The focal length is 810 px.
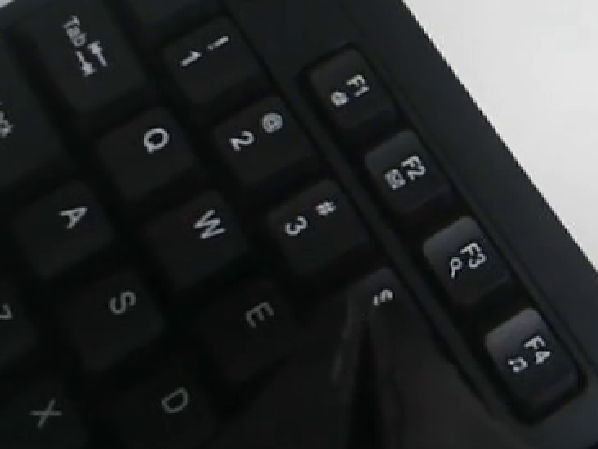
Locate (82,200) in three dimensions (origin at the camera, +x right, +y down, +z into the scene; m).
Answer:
(-0.039, -0.004, 0.148)

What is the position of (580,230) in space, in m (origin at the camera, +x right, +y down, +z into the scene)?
(0.058, 0.001, 0.162)

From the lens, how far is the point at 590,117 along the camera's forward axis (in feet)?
0.551

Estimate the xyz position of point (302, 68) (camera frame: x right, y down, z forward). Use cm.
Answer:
(0.1, -3.0, 15.5)

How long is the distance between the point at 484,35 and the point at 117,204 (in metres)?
0.086

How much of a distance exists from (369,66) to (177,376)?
0.218ft

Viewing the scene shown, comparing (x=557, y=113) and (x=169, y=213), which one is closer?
(x=169, y=213)

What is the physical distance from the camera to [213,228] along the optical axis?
0.146 meters

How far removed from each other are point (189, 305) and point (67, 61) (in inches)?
2.06

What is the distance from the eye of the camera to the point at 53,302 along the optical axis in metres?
0.145

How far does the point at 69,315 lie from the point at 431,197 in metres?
0.066

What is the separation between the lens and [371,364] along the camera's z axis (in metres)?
0.101

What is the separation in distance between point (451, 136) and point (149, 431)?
74 mm

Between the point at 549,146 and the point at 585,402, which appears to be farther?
the point at 549,146

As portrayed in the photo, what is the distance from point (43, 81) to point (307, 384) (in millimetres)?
92

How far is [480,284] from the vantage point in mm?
140

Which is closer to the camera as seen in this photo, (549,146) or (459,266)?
(459,266)

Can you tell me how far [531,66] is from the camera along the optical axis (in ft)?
0.561

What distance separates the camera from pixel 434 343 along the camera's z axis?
0.140 metres

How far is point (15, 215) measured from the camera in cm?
14.9

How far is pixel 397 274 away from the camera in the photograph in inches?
5.62
